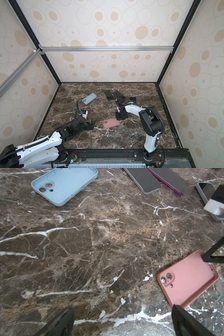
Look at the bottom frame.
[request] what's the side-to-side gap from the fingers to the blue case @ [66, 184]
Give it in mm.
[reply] From here, 133 millimetres to the left.
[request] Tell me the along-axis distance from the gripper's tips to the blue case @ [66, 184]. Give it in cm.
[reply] 22.1 centimetres in the pointing direction.
